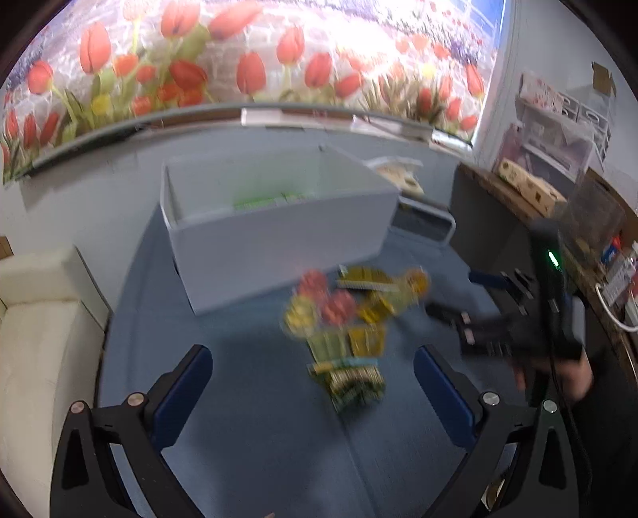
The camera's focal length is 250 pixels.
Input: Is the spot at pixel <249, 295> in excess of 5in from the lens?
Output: yep
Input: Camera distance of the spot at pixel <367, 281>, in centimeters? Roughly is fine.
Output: 28cm
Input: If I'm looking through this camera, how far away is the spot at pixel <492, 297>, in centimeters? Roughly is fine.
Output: 119cm
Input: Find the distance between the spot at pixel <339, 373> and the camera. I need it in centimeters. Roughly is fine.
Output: 21cm
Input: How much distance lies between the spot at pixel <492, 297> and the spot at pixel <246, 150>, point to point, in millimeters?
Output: 1484mm
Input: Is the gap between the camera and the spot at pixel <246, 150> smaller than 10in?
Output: nope
